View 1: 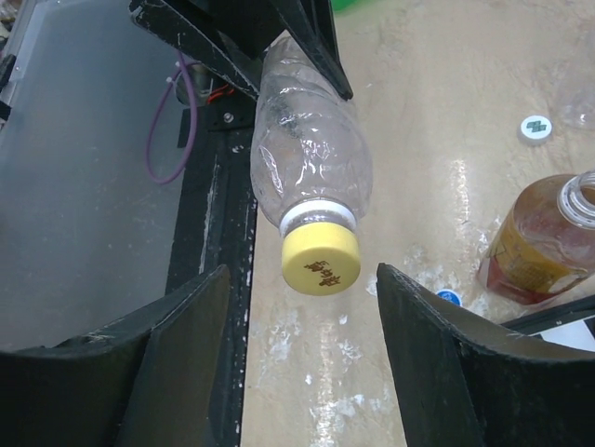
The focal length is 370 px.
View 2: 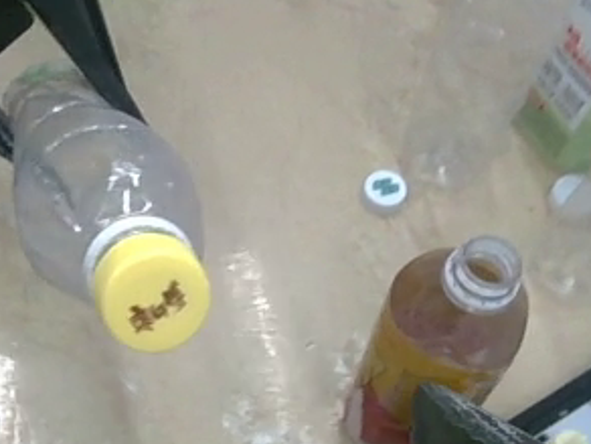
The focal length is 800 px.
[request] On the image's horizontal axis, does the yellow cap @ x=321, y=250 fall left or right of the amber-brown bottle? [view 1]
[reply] left
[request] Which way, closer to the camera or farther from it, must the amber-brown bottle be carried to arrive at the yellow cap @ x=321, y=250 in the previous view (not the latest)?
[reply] closer
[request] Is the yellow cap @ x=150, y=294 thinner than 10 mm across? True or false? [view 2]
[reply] false
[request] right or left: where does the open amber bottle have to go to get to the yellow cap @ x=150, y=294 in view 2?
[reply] left
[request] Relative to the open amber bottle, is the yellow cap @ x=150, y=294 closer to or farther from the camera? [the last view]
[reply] closer
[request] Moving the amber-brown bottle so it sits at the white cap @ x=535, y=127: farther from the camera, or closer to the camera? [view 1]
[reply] farther
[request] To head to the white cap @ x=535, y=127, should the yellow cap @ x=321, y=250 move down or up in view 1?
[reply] up
